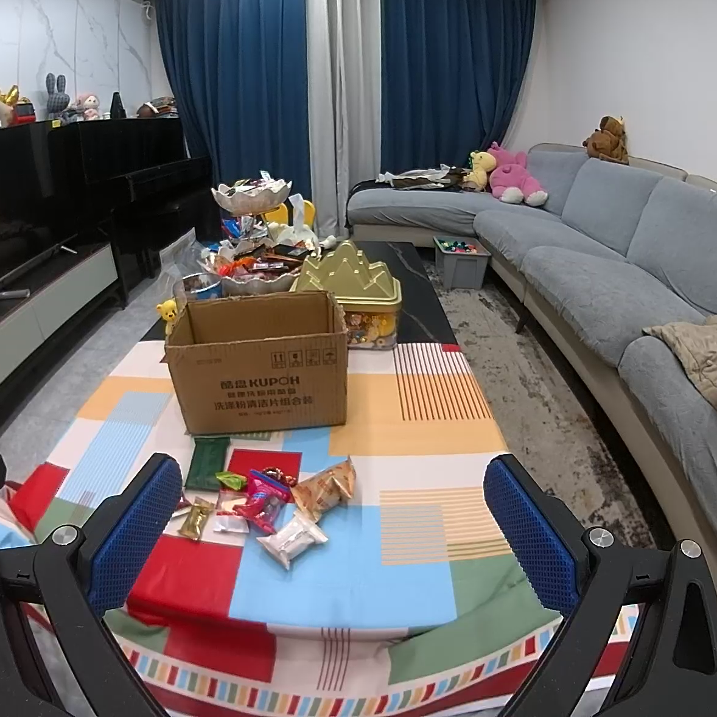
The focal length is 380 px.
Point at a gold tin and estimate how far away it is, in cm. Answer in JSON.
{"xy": [358, 290], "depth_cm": 65.9}
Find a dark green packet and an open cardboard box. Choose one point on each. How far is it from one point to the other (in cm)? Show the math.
Dark green packet: pixel (205, 462), depth ≈ 46.2 cm
Open cardboard box: pixel (261, 388), depth ≈ 47.5 cm
Difference in the image plane ≈ 12.7 cm
Depth difference = 47.5 - 46.2 = 1.3 cm
Total distance = sqrt(difference in the image plane^2 + depth difference^2) = sqrt(12.7^2 + 1.3^2) = 12.8 cm
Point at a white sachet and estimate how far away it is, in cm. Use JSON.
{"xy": [291, 541], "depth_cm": 34.7}
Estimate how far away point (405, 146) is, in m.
2.560
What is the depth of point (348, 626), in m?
0.285
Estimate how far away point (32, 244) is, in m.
1.401
